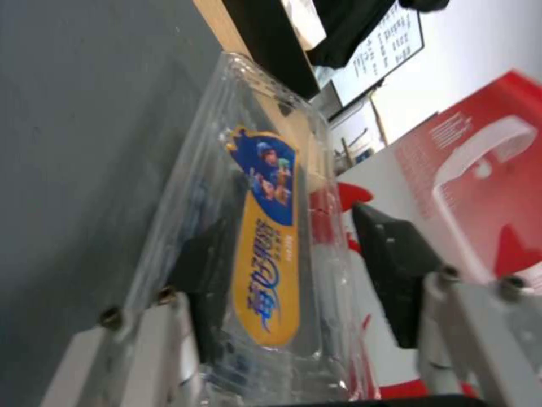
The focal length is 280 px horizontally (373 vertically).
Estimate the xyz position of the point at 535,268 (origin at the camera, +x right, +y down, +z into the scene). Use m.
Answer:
(0.212, 0.038, 0.215)

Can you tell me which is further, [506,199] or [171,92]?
[506,199]

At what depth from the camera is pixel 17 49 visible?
0.382 ft

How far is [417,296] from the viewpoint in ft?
0.291

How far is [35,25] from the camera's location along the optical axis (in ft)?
0.419

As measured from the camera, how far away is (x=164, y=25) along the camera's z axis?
9.29 inches

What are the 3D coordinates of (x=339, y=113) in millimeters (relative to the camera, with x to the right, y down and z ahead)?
(807, -793, 3172)

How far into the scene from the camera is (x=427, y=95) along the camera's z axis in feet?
9.673

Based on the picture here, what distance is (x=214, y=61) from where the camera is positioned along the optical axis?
0.303 m

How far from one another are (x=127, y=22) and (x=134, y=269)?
139mm

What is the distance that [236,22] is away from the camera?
17.55 inches

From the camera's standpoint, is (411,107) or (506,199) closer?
(506,199)

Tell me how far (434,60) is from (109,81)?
131.91 inches

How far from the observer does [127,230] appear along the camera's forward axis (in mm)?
133

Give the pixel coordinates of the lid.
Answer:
[249, 237]

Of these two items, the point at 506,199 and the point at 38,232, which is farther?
the point at 506,199

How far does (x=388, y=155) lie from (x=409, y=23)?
2.742m

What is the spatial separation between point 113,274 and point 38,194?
0.117ft
